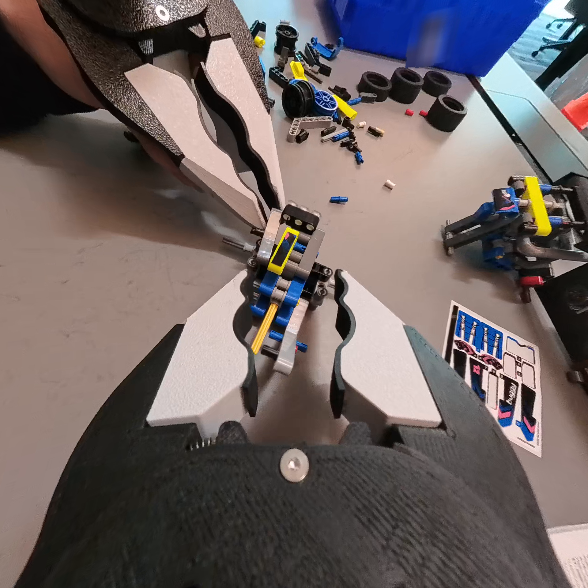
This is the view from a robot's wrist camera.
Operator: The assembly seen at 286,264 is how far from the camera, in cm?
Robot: Close to 14.3 cm.
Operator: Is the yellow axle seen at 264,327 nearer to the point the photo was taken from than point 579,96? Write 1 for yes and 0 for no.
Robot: 1
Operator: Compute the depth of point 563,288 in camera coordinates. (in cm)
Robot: Close to 20.7 cm.
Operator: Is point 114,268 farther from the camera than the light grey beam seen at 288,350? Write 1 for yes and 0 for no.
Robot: 1
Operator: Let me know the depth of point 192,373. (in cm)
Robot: 7.3 cm.
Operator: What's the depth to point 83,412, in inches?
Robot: It's roughly 5.0 in from the lens.
